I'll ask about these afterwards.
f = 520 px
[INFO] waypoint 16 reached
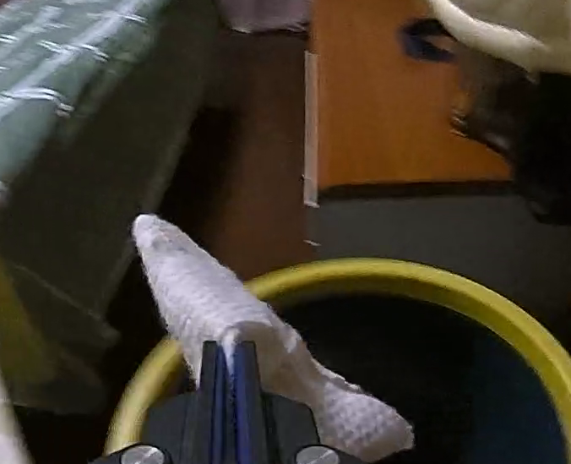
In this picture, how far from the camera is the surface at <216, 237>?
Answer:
Its depth is about 149.4 cm.
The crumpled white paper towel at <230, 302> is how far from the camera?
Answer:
Its depth is about 13.4 cm.
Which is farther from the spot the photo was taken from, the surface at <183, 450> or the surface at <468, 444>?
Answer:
The surface at <468, 444> sits farther back.
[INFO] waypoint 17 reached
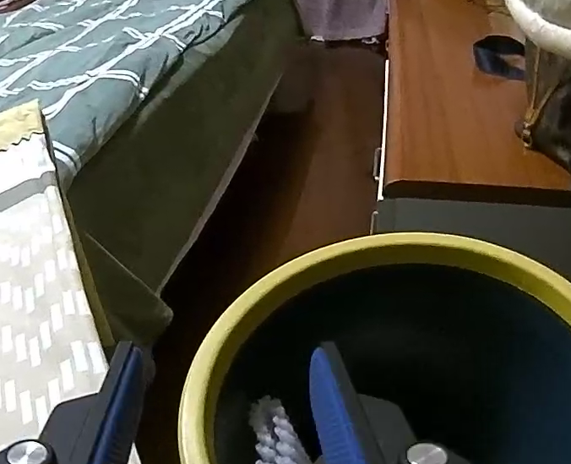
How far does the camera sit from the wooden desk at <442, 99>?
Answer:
I'd say 78.3 cm.
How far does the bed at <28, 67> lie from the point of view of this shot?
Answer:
About 117.7 cm from the camera.
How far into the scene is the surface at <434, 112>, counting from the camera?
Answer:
74.8 cm, roughly.
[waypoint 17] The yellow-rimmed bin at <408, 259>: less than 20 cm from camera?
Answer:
no
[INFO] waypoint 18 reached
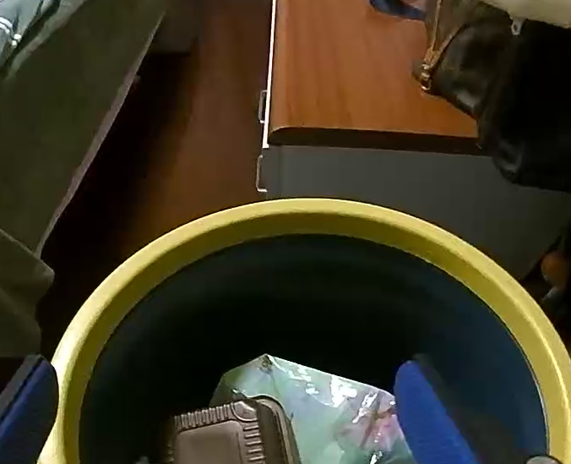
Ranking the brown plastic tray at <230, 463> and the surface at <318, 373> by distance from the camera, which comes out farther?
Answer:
The surface at <318, 373> sits farther back.
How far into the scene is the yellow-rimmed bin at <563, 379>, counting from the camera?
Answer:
About 20.5 cm.
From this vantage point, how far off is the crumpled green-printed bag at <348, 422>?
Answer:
I'd say 25.6 cm.
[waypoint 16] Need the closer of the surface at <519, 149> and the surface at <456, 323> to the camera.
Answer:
The surface at <456, 323> is closer to the camera.
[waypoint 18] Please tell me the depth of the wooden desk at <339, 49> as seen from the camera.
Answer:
The wooden desk at <339, 49> sits about 71.2 cm away.
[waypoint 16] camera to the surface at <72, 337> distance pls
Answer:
About 76.3 cm from the camera.
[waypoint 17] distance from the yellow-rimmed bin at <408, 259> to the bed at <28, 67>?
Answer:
Close to 121.6 cm.
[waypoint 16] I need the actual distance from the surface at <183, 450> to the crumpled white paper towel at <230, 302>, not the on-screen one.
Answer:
I get 5.4 cm.
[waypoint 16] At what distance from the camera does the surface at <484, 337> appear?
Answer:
27.9 cm or so.
